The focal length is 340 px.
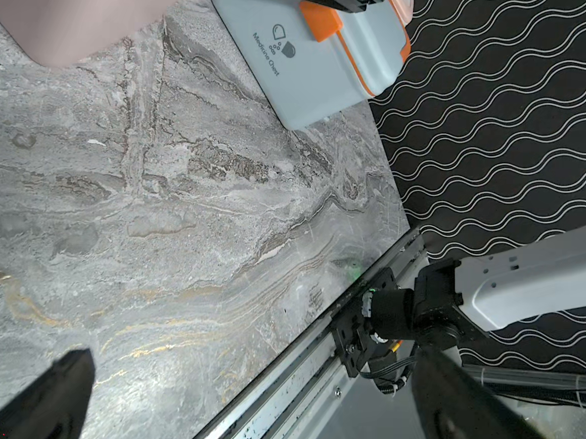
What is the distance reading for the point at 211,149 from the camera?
0.35 m

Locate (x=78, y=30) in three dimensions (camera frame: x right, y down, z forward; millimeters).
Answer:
(-148, -122, 207)

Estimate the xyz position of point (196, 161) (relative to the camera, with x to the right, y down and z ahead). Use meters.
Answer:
(-0.100, -0.057, 0.338)

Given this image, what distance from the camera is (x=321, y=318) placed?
45.4cm

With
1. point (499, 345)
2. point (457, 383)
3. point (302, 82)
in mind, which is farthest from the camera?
point (499, 345)

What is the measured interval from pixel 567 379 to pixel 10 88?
88.7cm

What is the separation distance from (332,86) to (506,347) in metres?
0.62

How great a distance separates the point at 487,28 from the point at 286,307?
577mm

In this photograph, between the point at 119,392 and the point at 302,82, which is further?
the point at 302,82

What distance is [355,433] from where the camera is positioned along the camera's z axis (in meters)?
0.46

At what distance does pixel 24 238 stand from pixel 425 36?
0.72m

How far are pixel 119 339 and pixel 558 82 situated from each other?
707 millimetres

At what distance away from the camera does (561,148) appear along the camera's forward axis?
0.60 metres

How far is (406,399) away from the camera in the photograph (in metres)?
0.58

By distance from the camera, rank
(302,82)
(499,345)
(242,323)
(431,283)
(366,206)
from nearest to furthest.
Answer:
(242,323)
(302,82)
(431,283)
(366,206)
(499,345)

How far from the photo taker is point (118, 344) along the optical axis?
0.25m

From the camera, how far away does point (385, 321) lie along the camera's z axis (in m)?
0.50

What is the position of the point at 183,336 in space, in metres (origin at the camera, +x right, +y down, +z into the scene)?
(-0.096, 0.094, 0.297)

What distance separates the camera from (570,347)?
67.4cm

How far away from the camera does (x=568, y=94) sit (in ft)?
1.89

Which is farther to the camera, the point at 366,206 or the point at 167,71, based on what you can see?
the point at 366,206

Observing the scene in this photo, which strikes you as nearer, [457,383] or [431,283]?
[457,383]

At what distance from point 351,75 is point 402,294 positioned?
0.29 m
